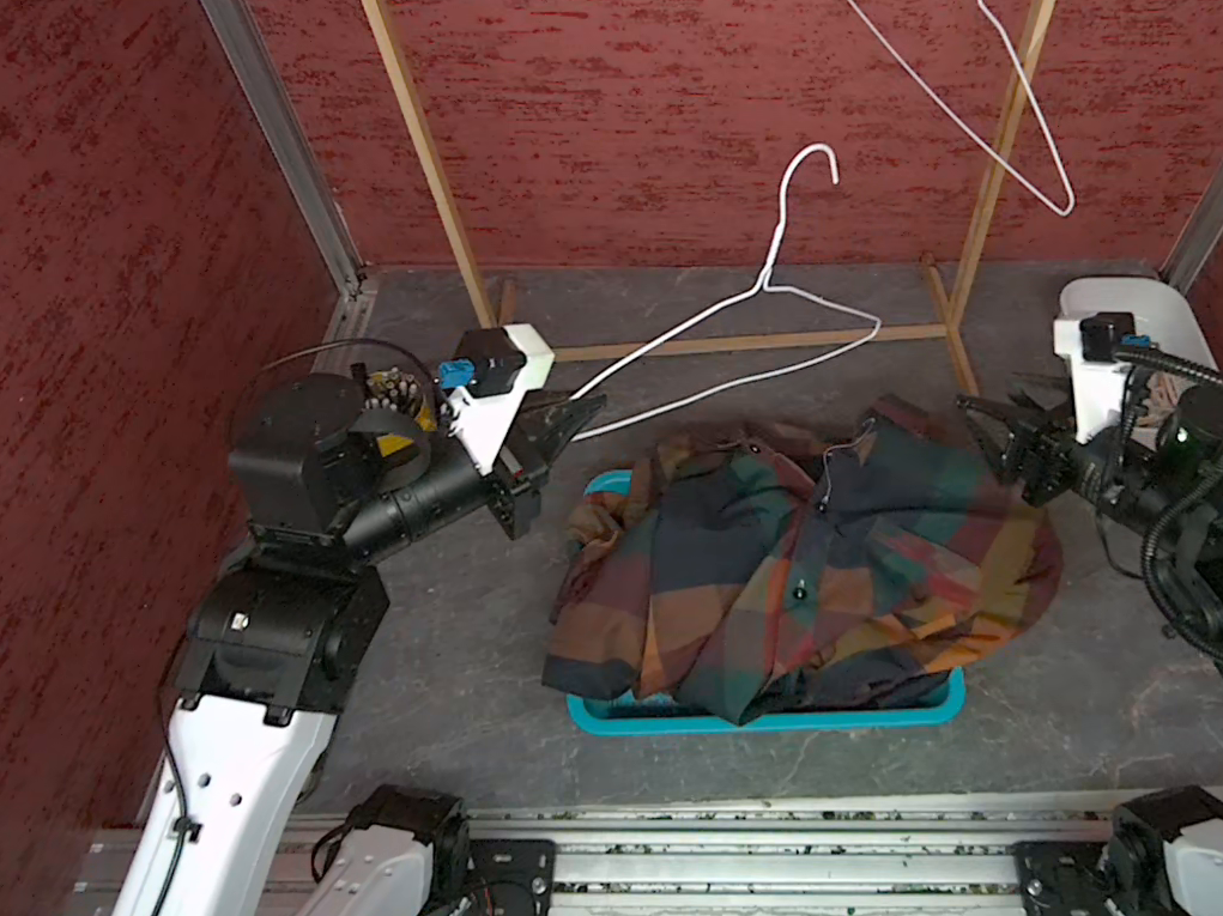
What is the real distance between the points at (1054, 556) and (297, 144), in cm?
99.1
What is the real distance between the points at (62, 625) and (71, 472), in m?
0.129
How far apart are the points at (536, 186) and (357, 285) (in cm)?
31.6
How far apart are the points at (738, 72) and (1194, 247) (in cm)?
68.5
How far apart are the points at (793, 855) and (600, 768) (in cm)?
19.4
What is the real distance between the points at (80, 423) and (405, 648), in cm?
36.3
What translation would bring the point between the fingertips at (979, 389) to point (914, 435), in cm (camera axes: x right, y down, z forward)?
-3.8, 4.4, 7.1
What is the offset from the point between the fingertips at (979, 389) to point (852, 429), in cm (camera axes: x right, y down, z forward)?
-9.2, 4.1, 9.7
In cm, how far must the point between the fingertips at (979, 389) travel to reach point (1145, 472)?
15.2
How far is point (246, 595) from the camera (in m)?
0.455
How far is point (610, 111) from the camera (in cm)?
105.3
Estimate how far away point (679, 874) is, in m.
0.768
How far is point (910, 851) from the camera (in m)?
0.785
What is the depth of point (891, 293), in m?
1.209
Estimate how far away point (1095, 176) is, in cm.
113.3
